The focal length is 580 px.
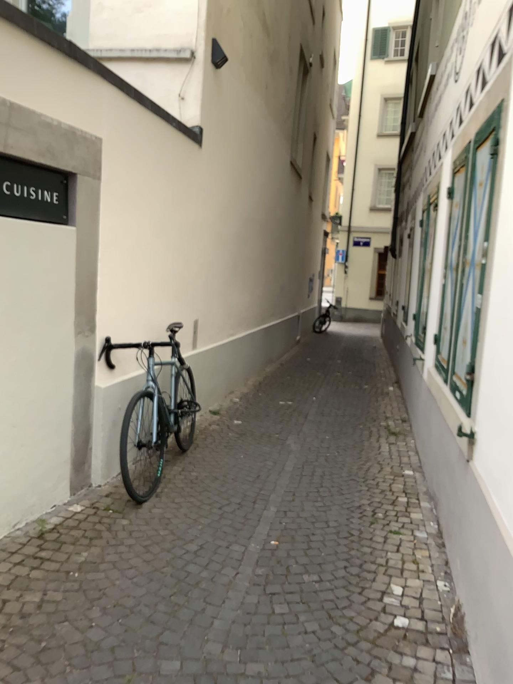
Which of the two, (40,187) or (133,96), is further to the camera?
(133,96)

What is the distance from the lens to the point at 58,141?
303cm

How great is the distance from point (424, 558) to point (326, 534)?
0.57 metres

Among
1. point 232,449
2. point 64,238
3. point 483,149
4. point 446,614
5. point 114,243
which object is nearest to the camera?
point 446,614

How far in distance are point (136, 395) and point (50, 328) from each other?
0.99 metres

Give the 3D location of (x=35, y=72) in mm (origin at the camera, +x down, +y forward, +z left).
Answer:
(-1286, 2762, 1070)

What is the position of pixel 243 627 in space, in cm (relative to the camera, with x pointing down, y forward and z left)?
(119, 238, 6)

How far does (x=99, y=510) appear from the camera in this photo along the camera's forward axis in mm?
3285

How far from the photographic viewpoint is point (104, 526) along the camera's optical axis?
3.11 metres

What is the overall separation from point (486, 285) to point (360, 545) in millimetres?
1552

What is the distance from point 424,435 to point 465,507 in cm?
188

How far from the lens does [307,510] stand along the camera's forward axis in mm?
3627

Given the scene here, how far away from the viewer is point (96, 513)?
3.25m

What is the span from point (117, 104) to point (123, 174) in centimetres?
42

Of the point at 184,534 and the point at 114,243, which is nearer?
the point at 184,534

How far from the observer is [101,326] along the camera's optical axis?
3.57 metres

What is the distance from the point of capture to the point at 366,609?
2533 millimetres

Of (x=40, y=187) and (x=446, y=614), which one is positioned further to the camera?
(x=40, y=187)

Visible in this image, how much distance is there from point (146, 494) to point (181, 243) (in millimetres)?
2108

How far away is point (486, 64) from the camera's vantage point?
3018 millimetres

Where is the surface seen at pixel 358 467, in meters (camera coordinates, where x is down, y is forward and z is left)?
(0.99, 4.45, -0.78)

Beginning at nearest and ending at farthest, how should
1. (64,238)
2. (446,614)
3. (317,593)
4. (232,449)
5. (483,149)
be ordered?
1. (446,614)
2. (317,593)
3. (483,149)
4. (64,238)
5. (232,449)

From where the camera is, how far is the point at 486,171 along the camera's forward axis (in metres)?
2.79
